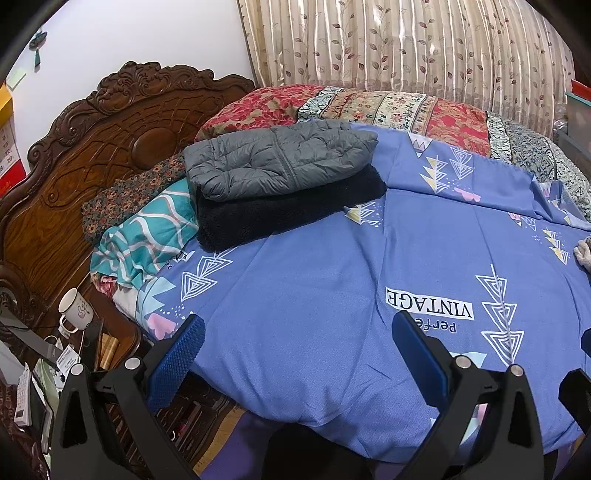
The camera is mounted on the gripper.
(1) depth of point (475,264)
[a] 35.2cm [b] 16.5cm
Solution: [a]
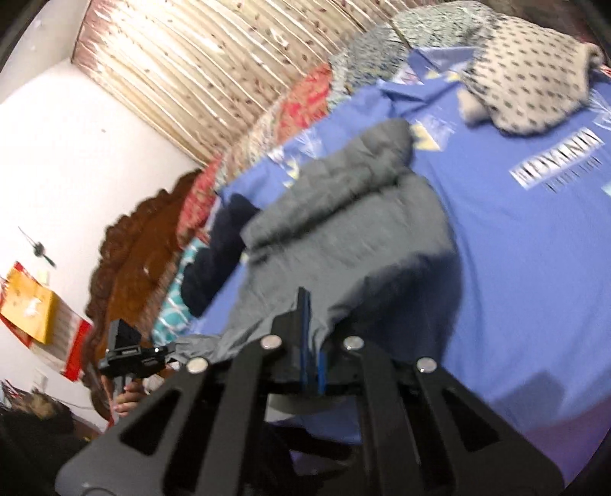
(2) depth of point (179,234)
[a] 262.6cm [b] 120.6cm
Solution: [b]
